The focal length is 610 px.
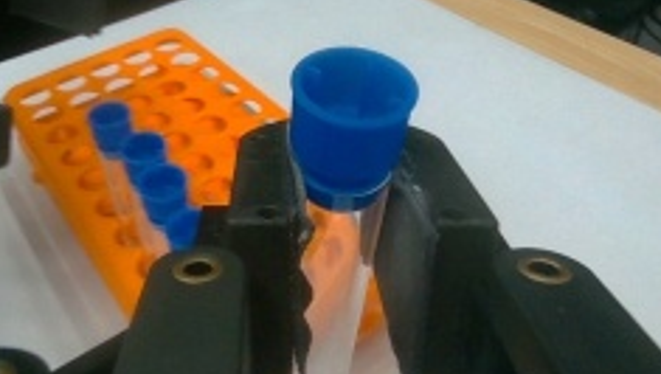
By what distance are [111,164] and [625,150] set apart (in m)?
0.306

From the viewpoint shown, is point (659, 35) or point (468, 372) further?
point (659, 35)

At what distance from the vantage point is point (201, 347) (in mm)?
57

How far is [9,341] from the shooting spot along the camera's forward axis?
0.925 feet

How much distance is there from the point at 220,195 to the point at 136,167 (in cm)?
9.2

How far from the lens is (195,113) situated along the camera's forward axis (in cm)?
33.2

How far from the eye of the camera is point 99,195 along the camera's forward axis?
11.24 inches

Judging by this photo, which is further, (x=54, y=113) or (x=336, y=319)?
(x=54, y=113)

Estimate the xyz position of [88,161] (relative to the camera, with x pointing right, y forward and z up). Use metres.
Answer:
(-0.126, 0.306, 0.013)

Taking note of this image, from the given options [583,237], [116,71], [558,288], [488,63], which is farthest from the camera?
[488,63]

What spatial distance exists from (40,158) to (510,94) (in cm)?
30.3

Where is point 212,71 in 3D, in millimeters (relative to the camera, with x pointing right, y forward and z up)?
(-73, 368, 71)

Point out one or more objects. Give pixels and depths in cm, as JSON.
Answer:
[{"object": "blue-capped tube", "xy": [338, 229], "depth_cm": 8.4}]

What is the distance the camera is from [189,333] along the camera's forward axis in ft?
0.193

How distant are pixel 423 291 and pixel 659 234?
0.306m

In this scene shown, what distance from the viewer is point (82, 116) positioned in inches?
13.30

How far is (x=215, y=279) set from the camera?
0.220ft

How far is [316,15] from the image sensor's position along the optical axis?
507 millimetres
